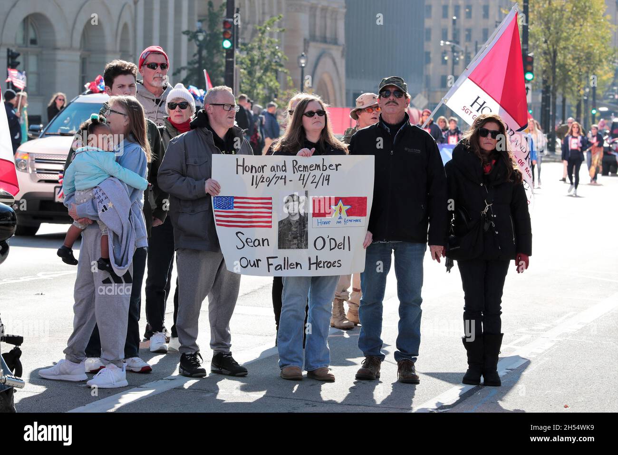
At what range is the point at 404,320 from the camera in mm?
7445

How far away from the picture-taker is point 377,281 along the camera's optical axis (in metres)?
7.49

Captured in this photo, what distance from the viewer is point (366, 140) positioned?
24.4 feet

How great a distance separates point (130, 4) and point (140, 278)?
3905 centimetres

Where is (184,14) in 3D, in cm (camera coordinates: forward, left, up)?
(5566, 660, 1127)

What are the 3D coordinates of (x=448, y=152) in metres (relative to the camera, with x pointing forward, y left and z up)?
(19.33, -2.55, 1.38)

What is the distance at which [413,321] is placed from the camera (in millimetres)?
7438

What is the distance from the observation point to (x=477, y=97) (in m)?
9.91

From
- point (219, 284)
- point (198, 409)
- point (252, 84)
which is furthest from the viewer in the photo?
point (252, 84)

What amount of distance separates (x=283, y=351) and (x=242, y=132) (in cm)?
162

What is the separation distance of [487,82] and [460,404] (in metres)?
4.16

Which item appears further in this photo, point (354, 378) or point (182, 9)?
point (182, 9)

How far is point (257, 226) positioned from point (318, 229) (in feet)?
1.41

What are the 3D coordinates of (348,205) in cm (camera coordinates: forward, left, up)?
(741, -28, 16)

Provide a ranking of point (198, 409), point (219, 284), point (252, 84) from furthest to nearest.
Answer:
1. point (252, 84)
2. point (219, 284)
3. point (198, 409)

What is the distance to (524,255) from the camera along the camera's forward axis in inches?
290

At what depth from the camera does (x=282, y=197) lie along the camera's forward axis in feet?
24.3

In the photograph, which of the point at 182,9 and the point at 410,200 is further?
the point at 182,9

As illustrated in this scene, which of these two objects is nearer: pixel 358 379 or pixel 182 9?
pixel 358 379

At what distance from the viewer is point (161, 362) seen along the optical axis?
7895 millimetres

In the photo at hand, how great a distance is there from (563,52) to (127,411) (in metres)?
61.8

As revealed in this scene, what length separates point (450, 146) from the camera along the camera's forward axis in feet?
68.1
